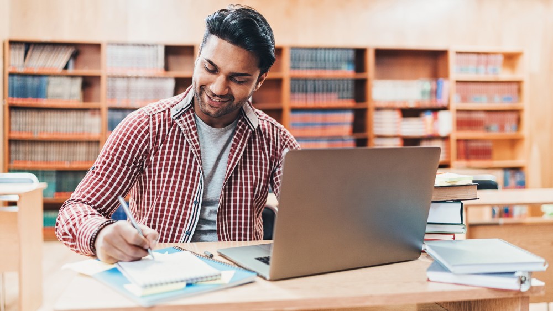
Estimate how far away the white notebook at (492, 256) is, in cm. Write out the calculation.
Endpoints: (423, 244), (547, 266)
True size ~ 23.6 cm
Size in pixels = sqrt((547 - 423)**2 + (266 - 244)**2) = 126 px
Focal length ~ 450 px
Depth = focal length * true size / size in pixels = 450 * 23.6 / 126 = 84.3 cm
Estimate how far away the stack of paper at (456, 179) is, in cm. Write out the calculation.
Endpoints: (435, 179), (473, 178)
True size ~ 9.2 cm
Size in pixels = sqrt((473 - 435)**2 + (179 - 178)**2) = 38 px
Depth = focal length * true size / size in pixels = 450 * 9.2 / 38 = 108.9 cm
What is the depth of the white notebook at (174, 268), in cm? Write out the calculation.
Endpoints: (122, 274), (210, 265)
True size ~ 15.5 cm
Size in pixels = sqrt((210 - 122)**2 + (274 - 265)**2) = 88 px
Depth = focal length * true size / size in pixels = 450 * 15.5 / 88 = 79.3 cm
